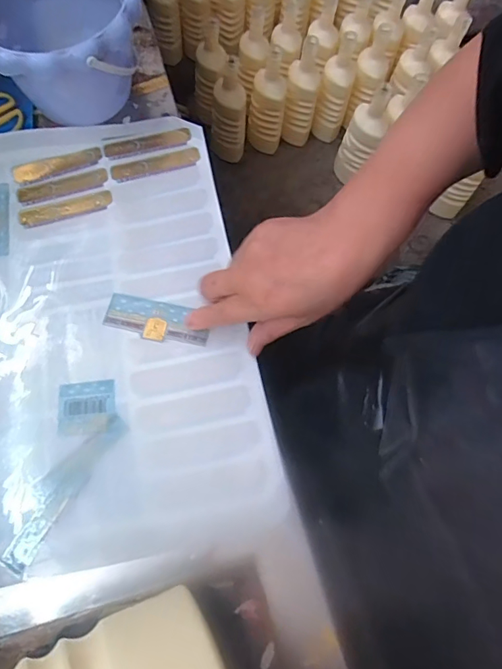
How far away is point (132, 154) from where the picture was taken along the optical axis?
0.469 metres

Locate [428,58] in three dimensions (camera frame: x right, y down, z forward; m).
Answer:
(0.404, -0.638, 1.037)

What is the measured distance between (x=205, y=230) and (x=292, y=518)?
0.864 feet

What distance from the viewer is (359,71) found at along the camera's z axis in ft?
3.401

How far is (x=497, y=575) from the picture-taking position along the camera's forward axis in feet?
0.788

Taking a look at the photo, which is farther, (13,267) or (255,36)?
(255,36)

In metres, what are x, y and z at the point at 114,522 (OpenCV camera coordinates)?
(-0.107, 0.142, 0.363)

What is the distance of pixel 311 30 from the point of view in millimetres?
1084

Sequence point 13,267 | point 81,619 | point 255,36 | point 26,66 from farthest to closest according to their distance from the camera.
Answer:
point 255,36, point 13,267, point 26,66, point 81,619

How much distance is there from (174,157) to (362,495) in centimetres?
36.1

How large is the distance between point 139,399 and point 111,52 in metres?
0.308

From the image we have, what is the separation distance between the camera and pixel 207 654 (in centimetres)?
25.6

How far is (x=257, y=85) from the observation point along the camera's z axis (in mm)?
1019

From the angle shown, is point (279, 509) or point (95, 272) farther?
point (95, 272)

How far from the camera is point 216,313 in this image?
1.219ft

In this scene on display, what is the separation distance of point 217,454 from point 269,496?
0.168ft

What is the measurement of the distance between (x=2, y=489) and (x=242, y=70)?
1.077 meters

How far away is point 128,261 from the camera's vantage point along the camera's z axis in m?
0.431

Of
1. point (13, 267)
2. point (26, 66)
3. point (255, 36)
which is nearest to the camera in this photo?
point (26, 66)

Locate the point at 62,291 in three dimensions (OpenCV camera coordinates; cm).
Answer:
(-17.8, -4.2, 41.7)

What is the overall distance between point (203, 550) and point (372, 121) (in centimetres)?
90.9

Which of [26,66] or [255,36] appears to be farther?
[255,36]

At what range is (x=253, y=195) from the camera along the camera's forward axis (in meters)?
1.094
